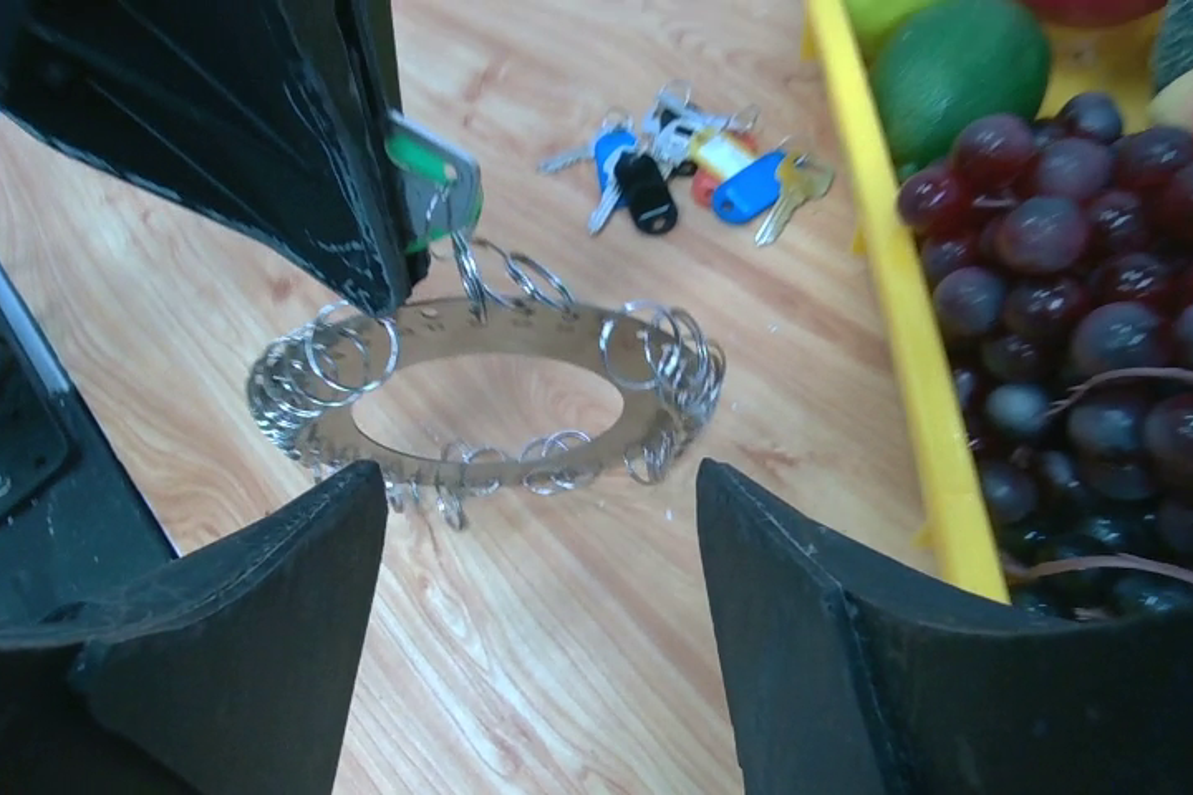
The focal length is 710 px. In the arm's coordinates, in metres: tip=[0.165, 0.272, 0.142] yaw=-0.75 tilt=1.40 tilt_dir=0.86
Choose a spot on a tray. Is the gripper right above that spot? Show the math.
Tray: pixel (1097, 57)
Going straight down, the gripper lands at: (609, 616)
Offset right in the picture ≈ 0.238 m
Offset up in the picture ≈ 0.235 m
Picture right, in the arm's axes = (cos(yaw), sin(yaw)) = (cos(-0.75), sin(-0.75)) = (0.732, -0.682)
Picture up, in the arm's axes = (-sin(yaw), cos(yaw)) = (0.682, 0.732)
Move = offset right × picture right + offset up × picture up = 0.238 × (0.732, -0.682) + 0.235 × (0.682, 0.732) = (0.334, 0.010) m
Target = tip + move = (0.165, 0.272) + (0.334, 0.010) = (0.499, 0.282) m
Distance to move = √(0.334² + 0.010²) = 0.334 m
Lined up (within 0.02 m)? 0.334 ≥ 0.02, so no
